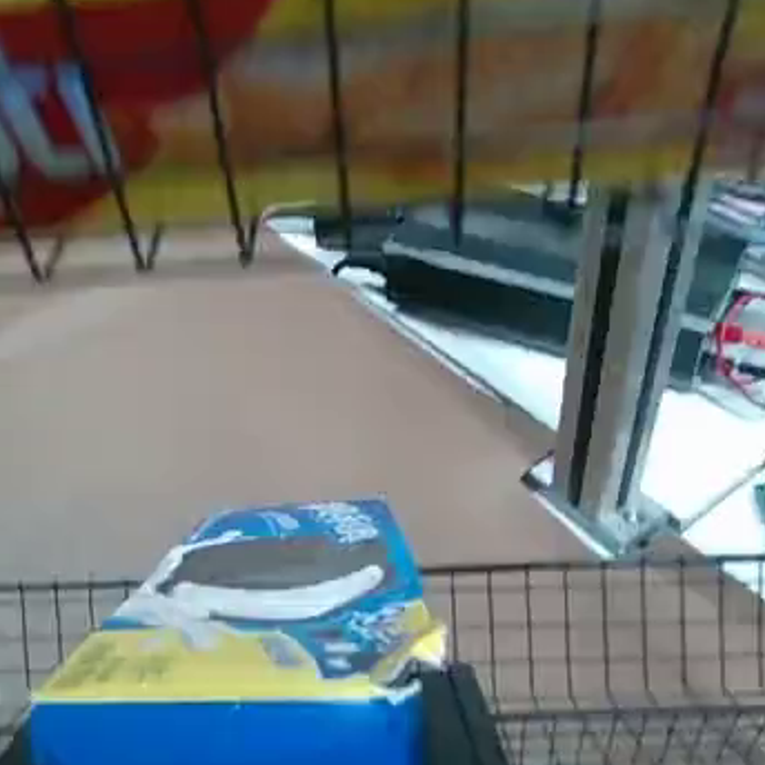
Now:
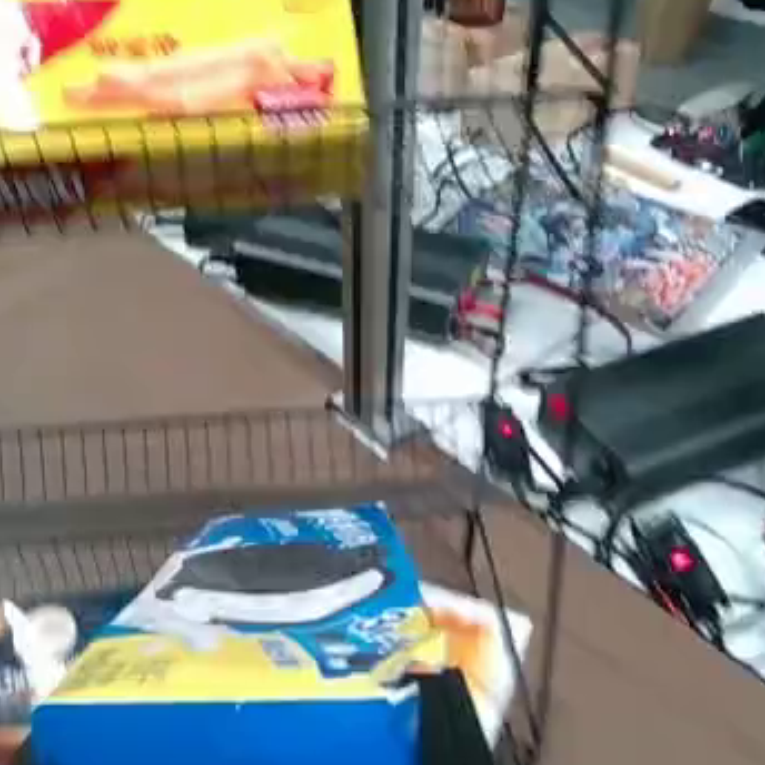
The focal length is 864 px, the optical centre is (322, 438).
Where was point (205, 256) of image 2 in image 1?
[340, 262]
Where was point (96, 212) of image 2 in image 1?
[146, 215]
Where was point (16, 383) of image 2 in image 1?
[92, 436]
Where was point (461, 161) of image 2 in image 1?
hidden
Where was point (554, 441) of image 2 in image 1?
out of view
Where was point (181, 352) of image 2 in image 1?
[312, 395]
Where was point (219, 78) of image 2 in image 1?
out of view
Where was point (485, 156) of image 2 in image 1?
hidden
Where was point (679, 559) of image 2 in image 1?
out of view
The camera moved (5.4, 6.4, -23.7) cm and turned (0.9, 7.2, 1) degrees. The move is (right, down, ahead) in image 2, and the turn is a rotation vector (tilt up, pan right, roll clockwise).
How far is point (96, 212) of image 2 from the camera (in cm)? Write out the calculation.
Same point in image 1: (146, 215)
Lens distortion: small
Corrected for the turn = (146, 215) rotated by (-0.9, -7.2, -1) degrees = (26, 226)
Parallax in x = 26 - 96 = -70 px
Pixels from centre = 26 - 322 = -296 px
Depth = (focal length × move right - pixels from centre × move ahead) / parallax = (864 × 5.4 - (-296) × (-23.7)) / (-70) = (4665.6 - 7015.2) / (-70) = -2349.6 / (-70) = 33.6 cm
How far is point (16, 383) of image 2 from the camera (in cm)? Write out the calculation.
Same point in image 1: (92, 436)
Lens distortion: small
Corrected for the turn = (92, 436) rotated by (-0.9, -7.2, -1) degrees = (-29, 455)
Parallax in y = 455 - 383 = 72 px
Pixels from centre = 455 - 438 = 17 px
Depth = (focal length × move down - pixels from centre × move ahead) / parallax = (864 × 6.4 - 17 × (-23.7)) / 72 = (5529.6 - (-402.9)) / 72 = 5932.5 / 72 = 82.4 cm
